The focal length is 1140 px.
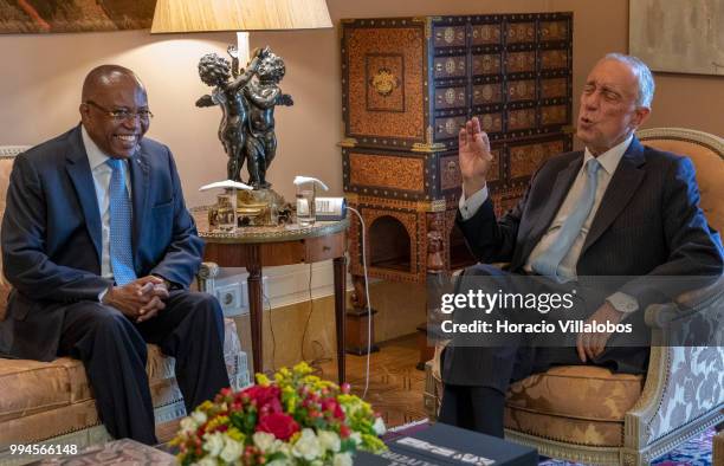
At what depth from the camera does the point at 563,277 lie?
3.44 m

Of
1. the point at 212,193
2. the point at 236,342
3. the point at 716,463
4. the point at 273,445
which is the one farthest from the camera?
the point at 212,193

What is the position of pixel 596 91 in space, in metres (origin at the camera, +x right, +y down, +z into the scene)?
(0.71, -0.43, 3.47)

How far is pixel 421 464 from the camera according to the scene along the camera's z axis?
7.89 feet

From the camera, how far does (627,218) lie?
3350 mm

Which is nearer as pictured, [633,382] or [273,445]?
[273,445]

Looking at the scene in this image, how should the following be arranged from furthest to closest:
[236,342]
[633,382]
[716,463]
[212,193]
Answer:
[212,193] → [236,342] → [633,382] → [716,463]

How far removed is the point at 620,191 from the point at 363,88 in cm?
175

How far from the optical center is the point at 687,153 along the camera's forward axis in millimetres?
3688

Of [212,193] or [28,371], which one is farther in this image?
[212,193]

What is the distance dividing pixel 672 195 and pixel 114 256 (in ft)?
5.55

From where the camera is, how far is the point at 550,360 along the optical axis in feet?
10.7

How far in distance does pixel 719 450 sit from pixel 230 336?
5.65 feet

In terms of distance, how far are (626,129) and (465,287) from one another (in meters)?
0.70

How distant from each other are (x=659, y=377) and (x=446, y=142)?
1.84 m

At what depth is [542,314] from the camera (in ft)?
11.1

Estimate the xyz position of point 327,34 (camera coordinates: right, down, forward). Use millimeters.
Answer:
(-151, -856, 4926)

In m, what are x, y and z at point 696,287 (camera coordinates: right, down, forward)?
(0.94, 0.16, 3.21)

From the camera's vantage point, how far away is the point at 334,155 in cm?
504

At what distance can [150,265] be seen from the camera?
3.64m

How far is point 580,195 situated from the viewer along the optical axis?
352cm

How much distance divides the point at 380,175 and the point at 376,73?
0.43 meters

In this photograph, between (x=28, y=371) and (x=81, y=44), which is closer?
(x=28, y=371)
